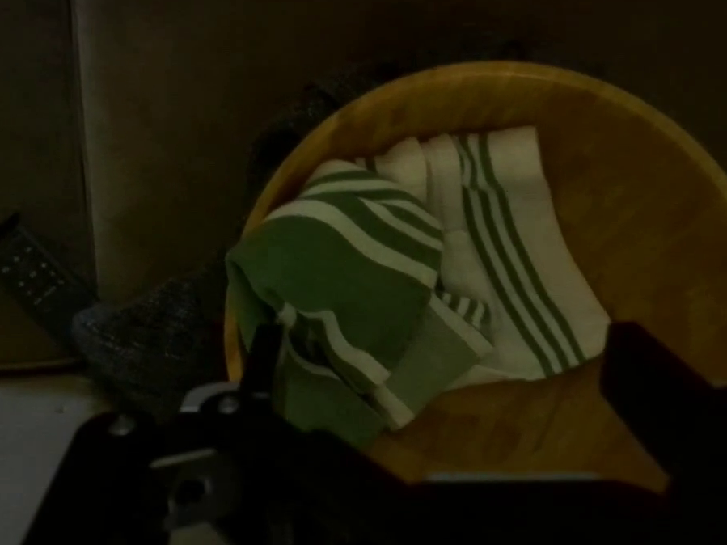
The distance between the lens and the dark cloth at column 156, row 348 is 44 centimetres.
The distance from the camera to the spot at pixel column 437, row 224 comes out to 36 centimetres.
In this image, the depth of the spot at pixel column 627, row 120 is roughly 31 centimetres.
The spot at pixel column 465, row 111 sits 34 centimetres from the camera.
